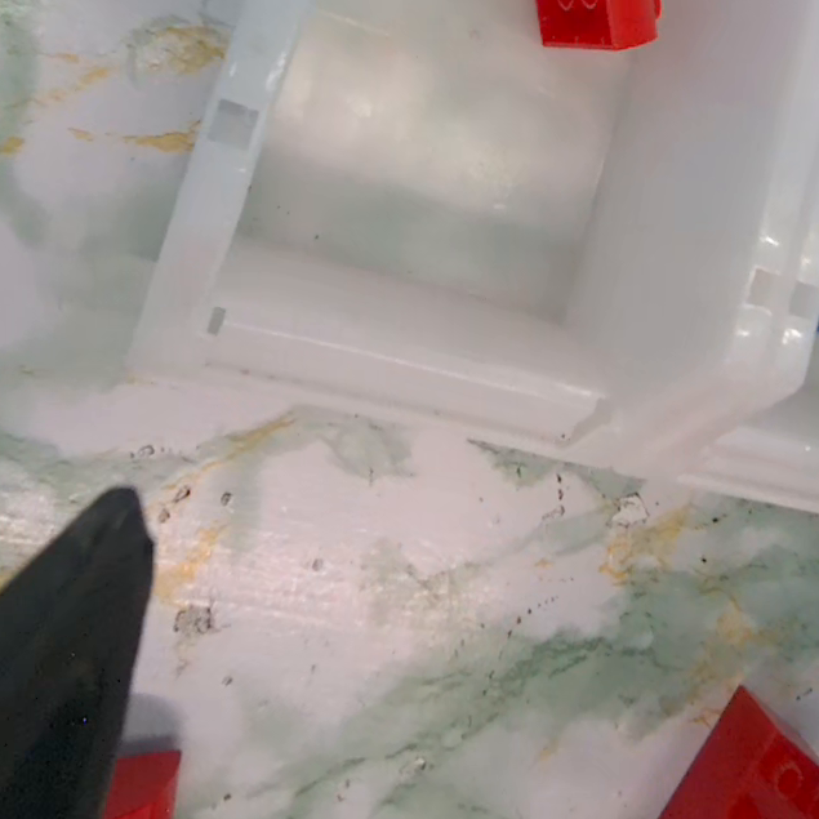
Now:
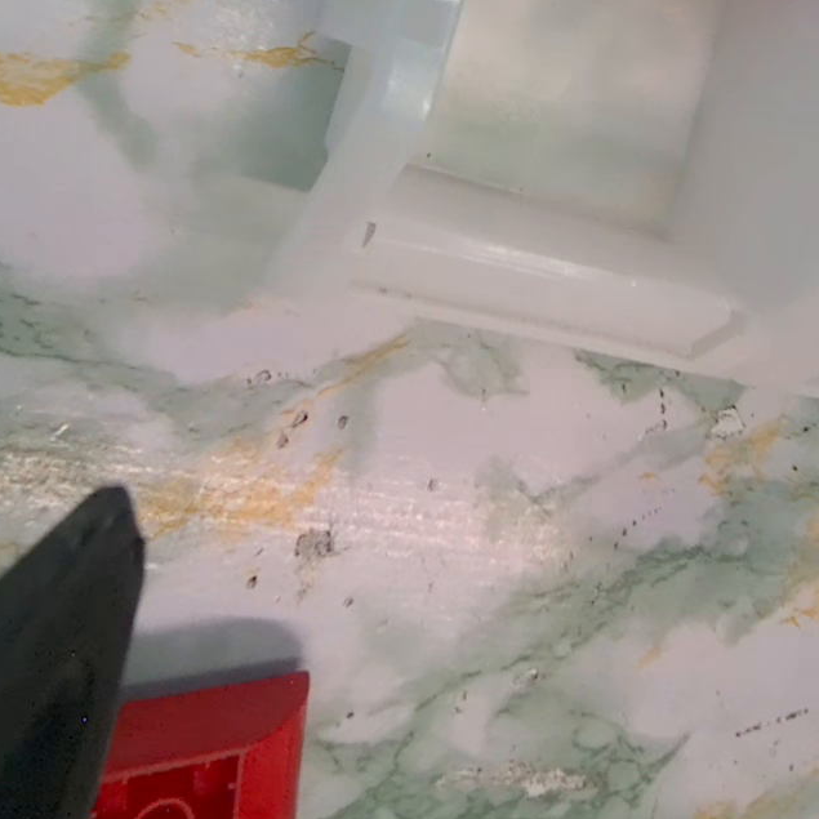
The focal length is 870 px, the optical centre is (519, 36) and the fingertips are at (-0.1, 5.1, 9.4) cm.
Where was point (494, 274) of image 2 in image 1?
[351, 358]
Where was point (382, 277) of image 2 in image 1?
[241, 359]
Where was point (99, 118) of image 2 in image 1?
out of view
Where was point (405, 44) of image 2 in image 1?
[208, 144]
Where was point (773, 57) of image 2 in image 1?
[656, 147]
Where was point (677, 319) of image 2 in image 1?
[546, 407]
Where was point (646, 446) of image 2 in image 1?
[543, 533]
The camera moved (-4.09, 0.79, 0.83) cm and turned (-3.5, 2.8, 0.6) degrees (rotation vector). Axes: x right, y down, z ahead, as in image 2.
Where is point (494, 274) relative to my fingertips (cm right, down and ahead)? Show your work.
Match in image 1: (351, 358)
Lens distortion: small
Corrected for the turn = (351, 358) rotated by (3.5, -2.8, -0.6) degrees = (313, 304)
Shift in x = 313 - 494 = -181 px
Pixels from centre = 313 - 519 = -206 px
Depth = (focal length · move right - pixels from centre · move ahead) / shift = (870 · (-4.09) - (-206) · 0.83) / (-181) = (-3558.3 - (-170.98)) / (-181) = -3387.32 / (-181) = 18.7 cm
Right of the camera ≈ -0.5 cm
Down from the camera ≈ 4.8 cm
From the fingertips = (right, down, depth) - fingertips = (-0.5, 4.8, 18.7) - (-0.1, 5.1, 9.4) = (-0.4, -0.3, 9.3) cm
Is that point where the fingertips would close? no
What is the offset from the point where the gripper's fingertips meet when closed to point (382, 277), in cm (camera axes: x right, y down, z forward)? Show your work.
Match in image 1: (241, 359)
Lens distortion: small
Corrected for the turn = (241, 359) rotated by (3.5, -2.8, -0.6) degrees = (203, 308)
Shift in x = 203 - 382 = -179 px
Pixels from centre = 203 - 519 = -316 px
Depth = (focal length · move right - pixels from centre · move ahead) / shift = (870 · (-4.09) - (-316) · 0.83) / (-179) = (-3558.3 - (-262.28)) / (-179) = -3296.02 / (-179) = 18.4 cm
Right of the camera ≈ -2.9 cm
Down from the camera ≈ 4.8 cm
From the fingertips = (right, down, depth) - fingertips = (-2.9, 4.8, 18.4) - (-0.1, 5.1, 9.4) = (-2.8, -0.3, 9.0) cm
Is that point where the fingertips would close? no
